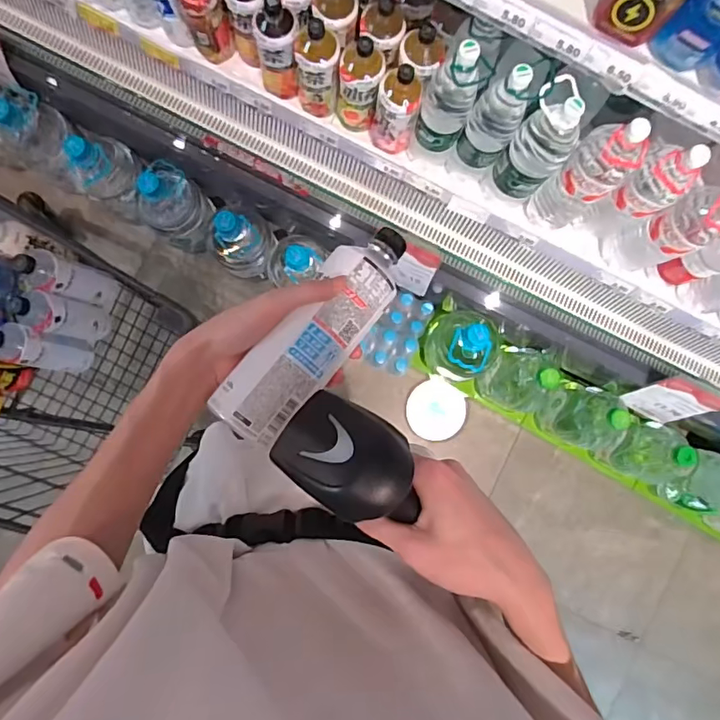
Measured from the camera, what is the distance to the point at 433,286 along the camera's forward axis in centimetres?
125.7

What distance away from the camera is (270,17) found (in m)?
0.854

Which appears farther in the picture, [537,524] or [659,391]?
[537,524]

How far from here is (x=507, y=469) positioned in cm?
142.7

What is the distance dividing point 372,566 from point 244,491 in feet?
0.509

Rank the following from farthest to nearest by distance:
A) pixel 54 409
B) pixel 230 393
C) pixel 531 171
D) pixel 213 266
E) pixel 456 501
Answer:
pixel 213 266 > pixel 54 409 > pixel 531 171 > pixel 230 393 > pixel 456 501

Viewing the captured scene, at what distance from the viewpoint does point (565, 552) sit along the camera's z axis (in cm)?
143.4

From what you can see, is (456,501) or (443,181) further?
(443,181)

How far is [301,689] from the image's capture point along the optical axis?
0.269m

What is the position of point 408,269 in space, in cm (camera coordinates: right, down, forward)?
(11.0, -20.4, 110.6)

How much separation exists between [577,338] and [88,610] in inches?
46.64

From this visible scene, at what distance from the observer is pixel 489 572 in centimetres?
31.3

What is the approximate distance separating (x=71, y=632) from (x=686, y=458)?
1.236 meters

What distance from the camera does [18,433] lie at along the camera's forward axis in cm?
94.1

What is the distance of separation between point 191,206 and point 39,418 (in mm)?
608

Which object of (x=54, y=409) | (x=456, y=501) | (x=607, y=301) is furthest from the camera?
(x=607, y=301)

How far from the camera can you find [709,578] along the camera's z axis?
5.074 ft

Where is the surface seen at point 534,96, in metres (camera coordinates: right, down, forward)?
(0.275, -0.414, 0.774)

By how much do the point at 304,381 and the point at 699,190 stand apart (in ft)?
2.773

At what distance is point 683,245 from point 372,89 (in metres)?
0.615

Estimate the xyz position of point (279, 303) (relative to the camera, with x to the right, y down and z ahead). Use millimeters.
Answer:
(-64, -44, 388)

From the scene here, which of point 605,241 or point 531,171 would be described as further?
point 605,241

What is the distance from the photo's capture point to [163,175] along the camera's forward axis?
1.114m
